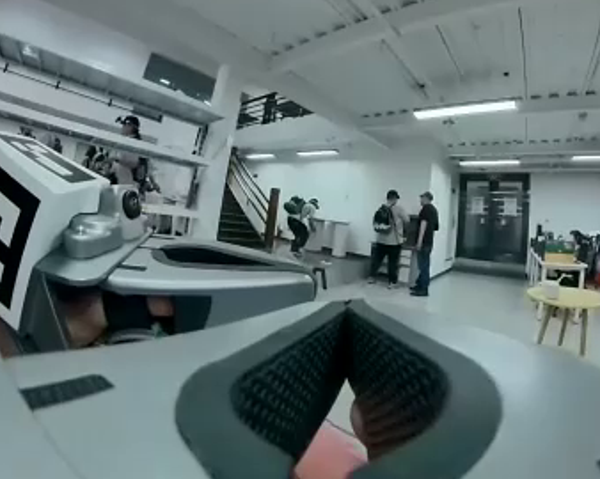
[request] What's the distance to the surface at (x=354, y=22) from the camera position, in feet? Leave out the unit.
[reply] 6.2
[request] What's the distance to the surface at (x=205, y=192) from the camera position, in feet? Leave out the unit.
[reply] 8.5
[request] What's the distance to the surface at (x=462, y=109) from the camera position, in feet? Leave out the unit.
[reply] 7.7
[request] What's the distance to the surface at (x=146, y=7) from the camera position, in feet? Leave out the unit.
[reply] 6.0
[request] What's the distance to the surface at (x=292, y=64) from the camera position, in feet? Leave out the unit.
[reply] 8.4
